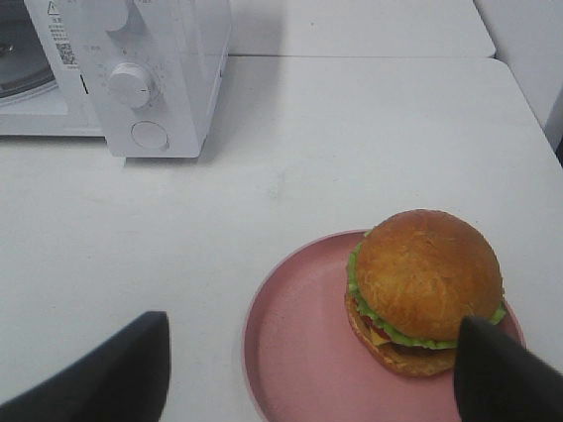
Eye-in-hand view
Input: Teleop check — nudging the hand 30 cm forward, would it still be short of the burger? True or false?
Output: false
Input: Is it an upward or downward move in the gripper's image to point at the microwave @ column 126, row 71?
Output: up
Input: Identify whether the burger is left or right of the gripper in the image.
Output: right
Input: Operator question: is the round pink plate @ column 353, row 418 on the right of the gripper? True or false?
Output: true
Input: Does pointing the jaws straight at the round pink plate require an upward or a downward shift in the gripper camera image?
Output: down
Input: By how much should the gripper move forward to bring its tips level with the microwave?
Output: about 35.5 cm
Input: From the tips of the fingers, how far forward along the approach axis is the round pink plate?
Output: about 17.1 cm
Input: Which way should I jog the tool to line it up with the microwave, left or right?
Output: left
